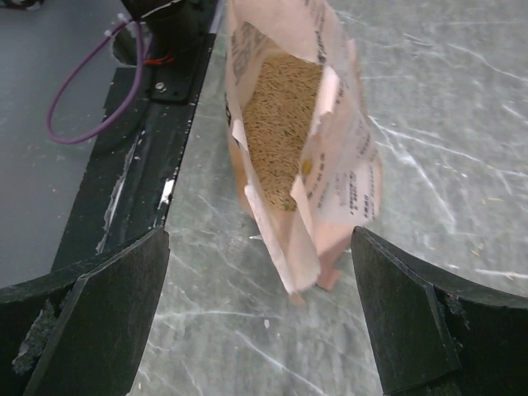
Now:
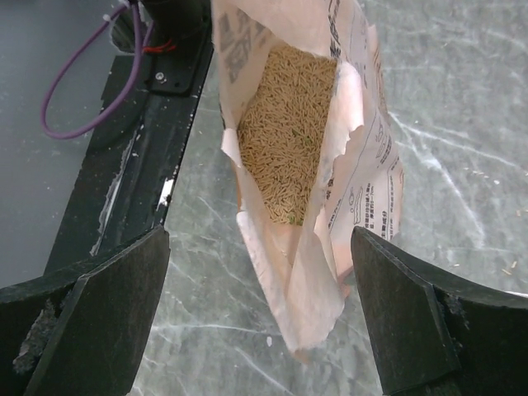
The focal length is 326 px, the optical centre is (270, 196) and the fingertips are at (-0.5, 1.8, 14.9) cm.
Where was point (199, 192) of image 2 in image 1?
[198, 191]
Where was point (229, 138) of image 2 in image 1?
[238, 127]
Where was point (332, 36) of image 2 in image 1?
[319, 47]
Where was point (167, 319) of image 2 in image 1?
[171, 308]
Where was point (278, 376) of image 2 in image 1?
[275, 354]
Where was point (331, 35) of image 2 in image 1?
[318, 46]
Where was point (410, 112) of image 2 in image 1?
[387, 116]
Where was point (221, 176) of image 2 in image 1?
[218, 175]
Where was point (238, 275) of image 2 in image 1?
[237, 265]
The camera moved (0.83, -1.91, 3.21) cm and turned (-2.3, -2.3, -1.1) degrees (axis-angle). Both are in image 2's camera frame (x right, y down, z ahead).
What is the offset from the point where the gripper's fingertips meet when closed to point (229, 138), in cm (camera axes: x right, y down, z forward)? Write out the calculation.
Same point in image 1: (238, 127)
Lens distortion: small
With the camera's turn undone = (238, 127) rotated by (2.3, 2.3, 1.1) degrees = (252, 113)
Shift in y = 113 − 138 = -25 px
Pixels from centre = 113 − 196 = -83 px
Depth = (focal length × move down − pixels from centre × move ahead) / shift = (326 × (-1.91) − (-83) × 3.21) / (-25) = (-622.66 − (-266.43)) / (-25) = -356.23 / (-25) = 14.2 cm
Right of the camera = (x − centre x) × depth / focal length = (229 − 270) × 14.2 / 326 = -1.8 cm
Down from the camera = (y − centre y) × depth / focal length = (138 − 196) × 14.2 / 326 = -2.5 cm
Offset = (right, down, depth) − fingertips = (-1.8, -2.5, 14.2) − (-0.5, 1.8, 14.9) = (-1.3, -4.3, -0.7) cm
Is that point where the fingertips would close? no
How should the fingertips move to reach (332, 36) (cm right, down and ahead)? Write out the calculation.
Same point in image 1: (319, 47)
Lens distortion: small
With the camera's turn undone = (319, 47) rotated by (2.3, 2.3, 1.1) degrees = (337, 31)
Shift in x = 337 − 332 = 5 px, too small to triangulate
Depth by eye ≈ 13.2 cm
Right of the camera = (x − centre x) × depth / focal length = (332 − 270) × 13.2 / 326 = 2.5 cm
Down from the camera = (y − centre y) × depth / focal length = (36 − 196) × 13.2 / 326 = -6.5 cm
Offset = (right, down, depth) − fingertips = (2.5, -6.5, 13.2) − (-0.5, 1.8, 14.9) = (3.0, -8.3, -1.7) cm
Is that point where the fingertips would close? no
